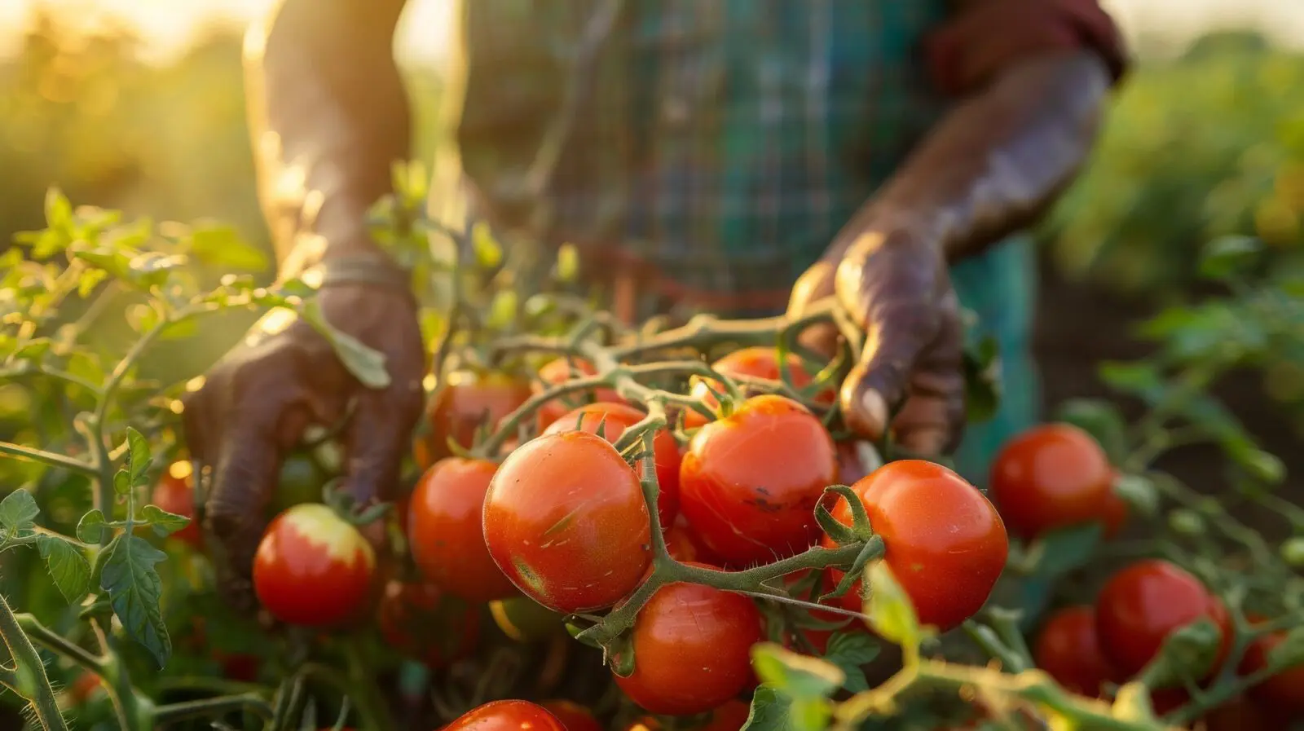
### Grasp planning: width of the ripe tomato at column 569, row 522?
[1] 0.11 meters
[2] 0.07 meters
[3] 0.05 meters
2

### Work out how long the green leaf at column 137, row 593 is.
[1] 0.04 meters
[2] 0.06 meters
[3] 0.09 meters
2

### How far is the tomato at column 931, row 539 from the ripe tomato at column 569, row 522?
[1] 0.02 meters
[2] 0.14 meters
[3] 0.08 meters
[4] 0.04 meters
2

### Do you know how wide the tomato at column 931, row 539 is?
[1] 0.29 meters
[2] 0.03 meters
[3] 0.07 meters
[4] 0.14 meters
3

